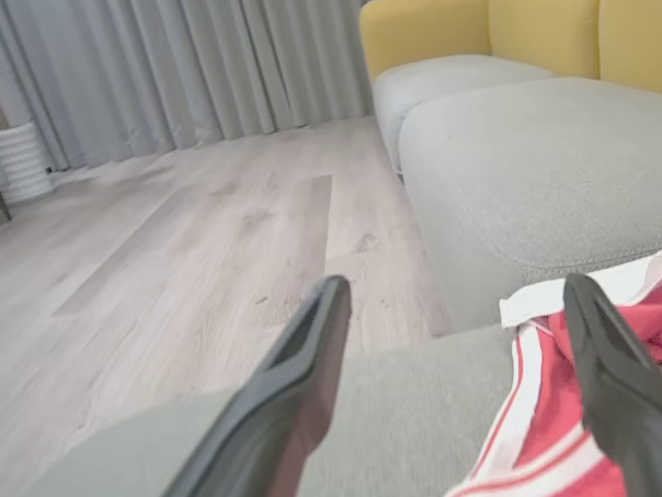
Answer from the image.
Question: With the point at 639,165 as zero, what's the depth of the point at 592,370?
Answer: -1.7ft.

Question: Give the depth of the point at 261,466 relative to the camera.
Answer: 0.2ft.

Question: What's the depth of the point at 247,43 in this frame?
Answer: 11.3ft.

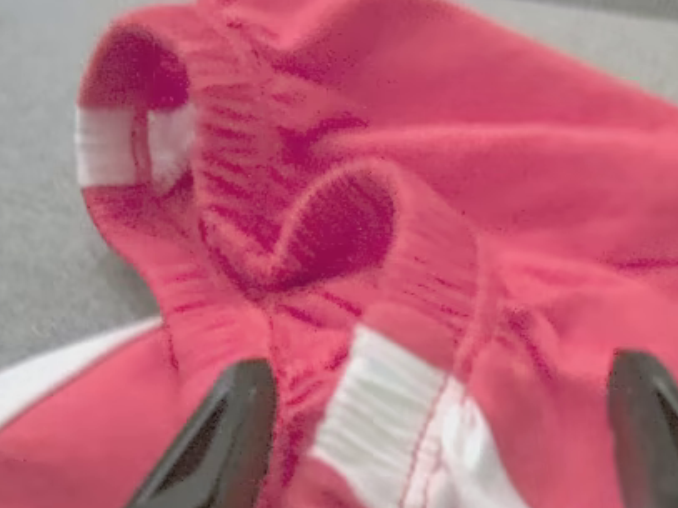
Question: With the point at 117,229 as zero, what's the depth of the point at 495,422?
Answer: -0.3ft.

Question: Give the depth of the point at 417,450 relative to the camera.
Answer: 0.4ft.

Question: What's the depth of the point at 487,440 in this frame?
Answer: 0.4ft.

